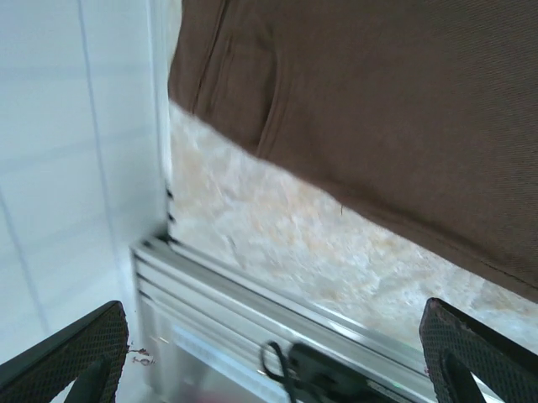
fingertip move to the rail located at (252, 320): 1 in left; 7 in down; 7 in forward.
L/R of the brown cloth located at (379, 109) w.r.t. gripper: Right.
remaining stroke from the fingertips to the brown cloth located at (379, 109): 5 in.
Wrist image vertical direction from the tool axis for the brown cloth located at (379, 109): Up.
